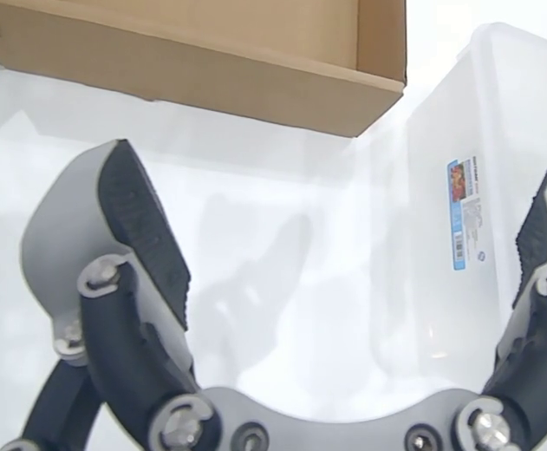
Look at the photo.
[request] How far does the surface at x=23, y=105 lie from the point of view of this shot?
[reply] roughly 23.0 cm
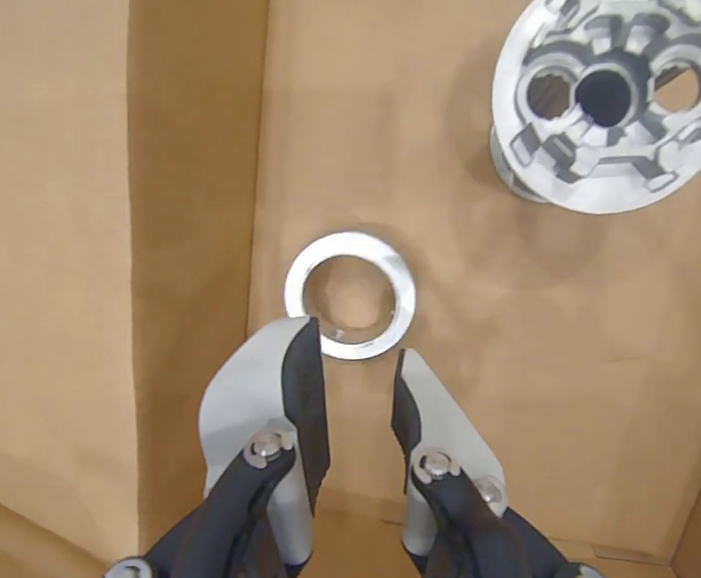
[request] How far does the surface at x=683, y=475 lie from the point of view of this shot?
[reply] roughly 16.9 cm
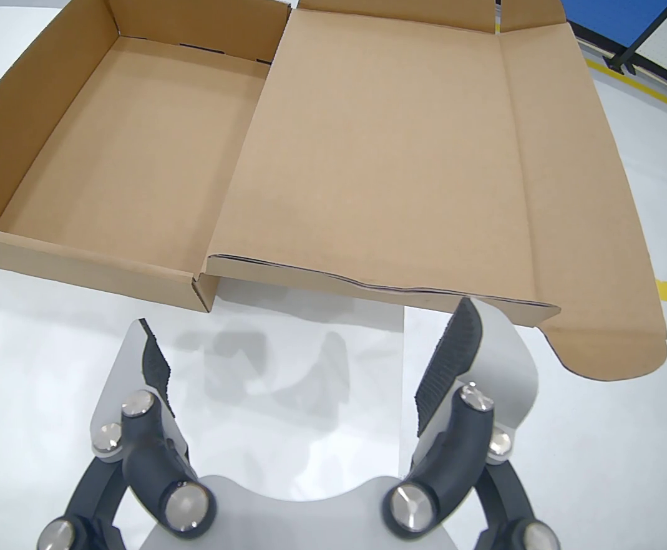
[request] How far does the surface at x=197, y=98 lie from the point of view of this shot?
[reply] roughly 29.9 cm
